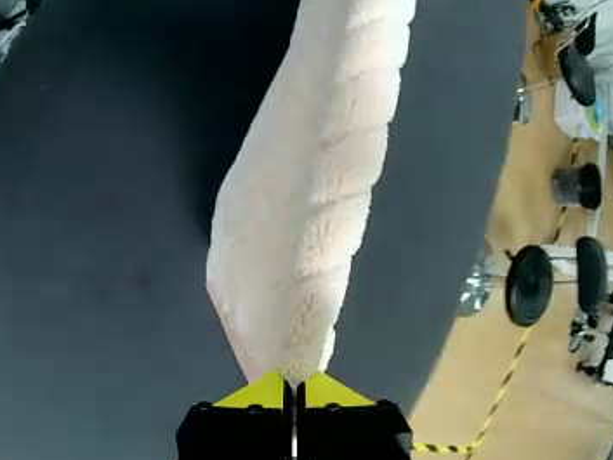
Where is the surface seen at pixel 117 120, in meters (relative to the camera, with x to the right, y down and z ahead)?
(-0.194, -0.114, 0.329)

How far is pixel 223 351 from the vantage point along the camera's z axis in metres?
0.371

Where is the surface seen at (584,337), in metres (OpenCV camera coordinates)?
(1.810, 0.674, 1.793)

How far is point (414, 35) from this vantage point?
45.5cm

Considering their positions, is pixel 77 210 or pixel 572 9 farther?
pixel 572 9

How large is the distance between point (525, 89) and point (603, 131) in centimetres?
62.5

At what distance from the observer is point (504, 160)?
1.687ft

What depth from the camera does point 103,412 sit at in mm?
320

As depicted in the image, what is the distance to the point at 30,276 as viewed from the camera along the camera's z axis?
0.970 feet

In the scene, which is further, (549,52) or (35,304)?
(549,52)

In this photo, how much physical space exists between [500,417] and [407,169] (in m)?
1.799

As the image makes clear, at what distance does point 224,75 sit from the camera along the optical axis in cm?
36.8

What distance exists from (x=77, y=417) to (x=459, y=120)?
623 mm

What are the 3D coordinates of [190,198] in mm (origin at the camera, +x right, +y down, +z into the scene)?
(-118, -32, 357)

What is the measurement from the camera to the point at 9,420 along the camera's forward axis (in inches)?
10.77

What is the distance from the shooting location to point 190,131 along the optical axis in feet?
1.169

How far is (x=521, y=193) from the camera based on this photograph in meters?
1.514

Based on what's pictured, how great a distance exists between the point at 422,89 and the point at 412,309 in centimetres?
29.7

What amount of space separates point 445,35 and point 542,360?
6.420ft

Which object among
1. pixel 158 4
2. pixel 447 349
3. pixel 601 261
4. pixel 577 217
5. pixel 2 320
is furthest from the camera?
pixel 577 217

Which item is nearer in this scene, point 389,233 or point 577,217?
point 389,233

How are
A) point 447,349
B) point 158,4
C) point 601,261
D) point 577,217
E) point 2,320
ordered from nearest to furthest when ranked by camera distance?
1. point 2,320
2. point 158,4
3. point 601,261
4. point 447,349
5. point 577,217

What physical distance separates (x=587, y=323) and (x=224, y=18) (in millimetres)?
2526
